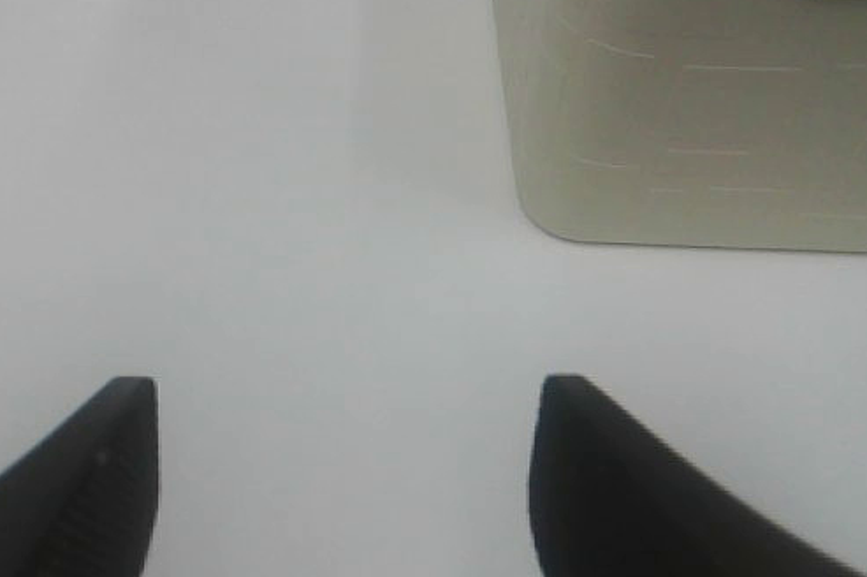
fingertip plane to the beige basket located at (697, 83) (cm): 26
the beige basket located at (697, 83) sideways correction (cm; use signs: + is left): -15
